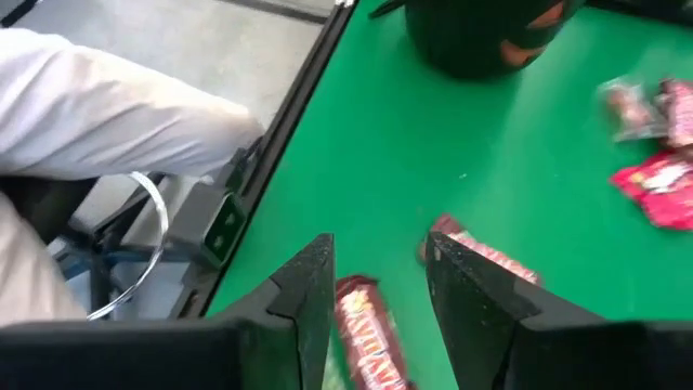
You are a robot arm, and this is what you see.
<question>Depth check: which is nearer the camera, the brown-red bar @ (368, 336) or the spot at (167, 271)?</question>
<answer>brown-red bar @ (368, 336)</answer>
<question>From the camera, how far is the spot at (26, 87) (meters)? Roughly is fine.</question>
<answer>0.47</answer>
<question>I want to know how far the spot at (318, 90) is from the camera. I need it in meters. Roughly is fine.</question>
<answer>0.35</answer>
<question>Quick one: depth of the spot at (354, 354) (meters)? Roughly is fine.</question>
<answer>0.22</answer>
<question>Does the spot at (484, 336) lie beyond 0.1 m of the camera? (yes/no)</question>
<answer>no</answer>
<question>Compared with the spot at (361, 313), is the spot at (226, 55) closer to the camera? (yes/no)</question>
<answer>no</answer>
